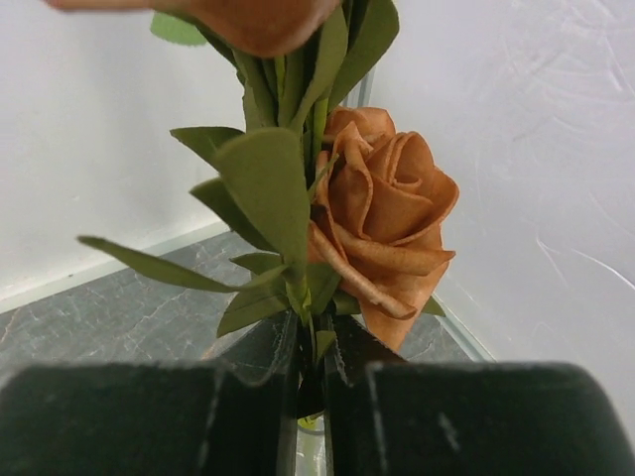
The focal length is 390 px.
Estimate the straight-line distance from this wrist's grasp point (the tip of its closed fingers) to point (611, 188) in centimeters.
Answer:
27.7

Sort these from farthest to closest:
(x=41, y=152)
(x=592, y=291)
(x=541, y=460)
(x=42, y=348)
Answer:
(x=42, y=348), (x=41, y=152), (x=592, y=291), (x=541, y=460)

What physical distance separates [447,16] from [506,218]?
203 mm

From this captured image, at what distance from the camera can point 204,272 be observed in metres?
0.49

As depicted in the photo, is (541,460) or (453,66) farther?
(453,66)

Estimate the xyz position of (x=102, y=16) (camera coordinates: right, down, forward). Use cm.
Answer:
(-18.1, -18.9, 32.6)

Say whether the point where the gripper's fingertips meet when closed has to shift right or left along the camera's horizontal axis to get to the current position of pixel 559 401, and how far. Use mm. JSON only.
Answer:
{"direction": "right", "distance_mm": 22}

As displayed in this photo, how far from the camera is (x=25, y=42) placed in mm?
311

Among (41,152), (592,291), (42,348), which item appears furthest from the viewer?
(42,348)

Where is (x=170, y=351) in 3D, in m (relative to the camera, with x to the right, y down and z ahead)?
(-0.158, 0.122, 0.418)

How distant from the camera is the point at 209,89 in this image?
42.0 cm

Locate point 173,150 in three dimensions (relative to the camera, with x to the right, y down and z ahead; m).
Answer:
(-0.165, -0.102, 0.446)

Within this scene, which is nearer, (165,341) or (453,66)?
(453,66)

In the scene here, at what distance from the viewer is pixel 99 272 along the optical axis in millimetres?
478

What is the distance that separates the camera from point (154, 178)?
459 mm

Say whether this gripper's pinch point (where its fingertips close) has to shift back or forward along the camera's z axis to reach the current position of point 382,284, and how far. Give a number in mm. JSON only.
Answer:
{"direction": "back", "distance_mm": 24}

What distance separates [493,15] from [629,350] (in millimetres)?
306

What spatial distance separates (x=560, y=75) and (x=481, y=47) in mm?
77

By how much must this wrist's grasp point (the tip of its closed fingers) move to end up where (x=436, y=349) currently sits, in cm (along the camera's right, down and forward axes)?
(13.9, 10.6, 29.2)

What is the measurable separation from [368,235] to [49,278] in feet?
1.58

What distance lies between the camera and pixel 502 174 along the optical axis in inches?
14.73

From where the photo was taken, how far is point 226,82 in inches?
16.75

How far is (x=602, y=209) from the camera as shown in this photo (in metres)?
0.30

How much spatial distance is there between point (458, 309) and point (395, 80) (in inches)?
11.27

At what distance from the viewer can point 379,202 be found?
0.12m

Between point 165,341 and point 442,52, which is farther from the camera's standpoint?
point 165,341

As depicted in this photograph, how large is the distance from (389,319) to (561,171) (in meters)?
0.29
